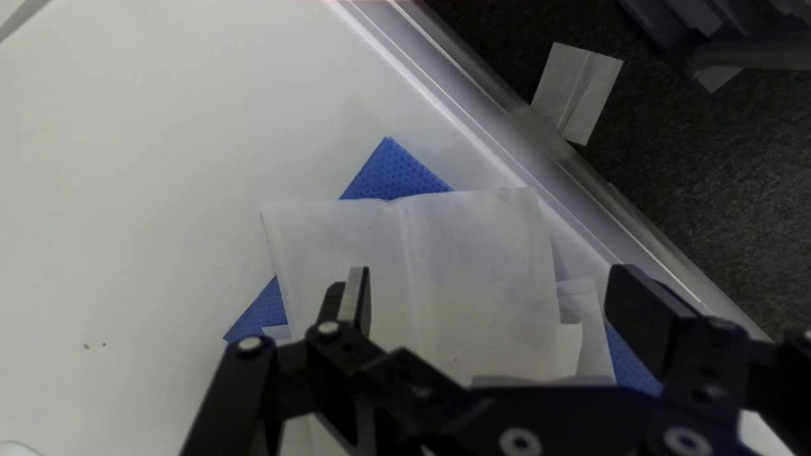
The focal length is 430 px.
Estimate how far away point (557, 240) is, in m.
0.215
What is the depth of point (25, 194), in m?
0.292
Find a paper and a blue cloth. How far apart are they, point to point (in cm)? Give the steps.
Paper: pixel (581, 71), depth ≈ 98.1 cm
Blue cloth: pixel (393, 178), depth ≈ 21.6 cm
Gap in the image plane ≈ 52.9 cm
Depth gap = 98.1 - 21.6 = 76.5 cm
Straight-line distance = sqrt(gap in the image plane^2 + depth gap^2) = sqrt(52.9^2 + 76.5^2) = 93.0 cm
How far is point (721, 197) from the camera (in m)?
1.012
